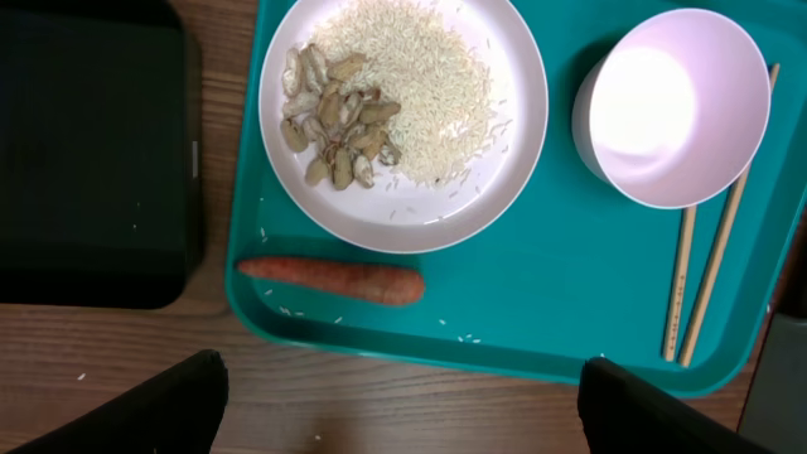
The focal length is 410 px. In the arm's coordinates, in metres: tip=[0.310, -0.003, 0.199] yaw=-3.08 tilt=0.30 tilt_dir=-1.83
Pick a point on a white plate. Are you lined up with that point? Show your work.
White plate: at (441, 215)
Where the gripper would land: (376, 228)
Error right in the image ≈ 0.047 m
Error up in the image ≈ 0.009 m
Image right, in the arm's axes = (cos(yaw), sin(yaw)) = (cos(-3.08), sin(-3.08)) = (-0.998, -0.062)
Image up, in the arm's axes = (-sin(yaw), cos(yaw)) = (0.062, -0.998)
Move = error right × image right + error up × image up = 0.047 × (-0.998, -0.062) + 0.009 × (0.062, -0.998) = (-0.046, -0.012) m
New position = tip + move = (0.310, -0.003) + (-0.046, -0.012) = (0.264, -0.015) m
Distance to move = √((-0.046)² + (-0.012)²) = 0.048 m
Lined up (within 0.02 m)? 0.048 ≥ 0.02, so no
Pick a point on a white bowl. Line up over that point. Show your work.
White bowl: at (673, 100)
Where the gripper would land: (376, 228)
Error right in the image ≈ 0.211 m
Error up in the image ≈ 0.092 m
Image right, in the arm's axes = (cos(yaw), sin(yaw)) = (cos(-3.08), sin(-3.08)) = (-0.998, -0.062)
Image up, in the arm's axes = (-sin(yaw), cos(yaw)) = (0.062, -0.998)
Move = error right × image right + error up × image up = 0.211 × (-0.998, -0.062) + 0.092 × (0.062, -0.998) = (-0.205, -0.105) m
New position = tip + move = (0.310, -0.003) + (-0.205, -0.105) = (0.105, -0.108) m
Distance to move = √((-0.205)² + (-0.105)²) = 0.230 m
Lined up before moving (within 0.02 m)? 0.230 ≥ 0.02, so no
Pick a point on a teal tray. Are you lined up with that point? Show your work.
Teal tray: at (556, 295)
Where the gripper would land: (376, 228)
Error right in the image ≈ 0.140 m
Error up in the image ≈ -0.056 m
Image right, in the arm's axes = (cos(yaw), sin(yaw)) = (cos(-3.08), sin(-3.08)) = (-0.998, -0.062)
Image up, in the arm's axes = (-sin(yaw), cos(yaw)) = (0.062, -0.998)
Move = error right × image right + error up × image up = 0.140 × (-0.998, -0.062) + (-0.056) × (0.062, -0.998) = (-0.143, 0.047) m
New position = tip + move = (0.310, -0.003) + (-0.143, 0.047) = (0.167, 0.044) m
Distance to move = √((-0.143)² + 0.047²) = 0.151 m
Lined up (within 0.02 m)? 0.151 ≥ 0.02, so no
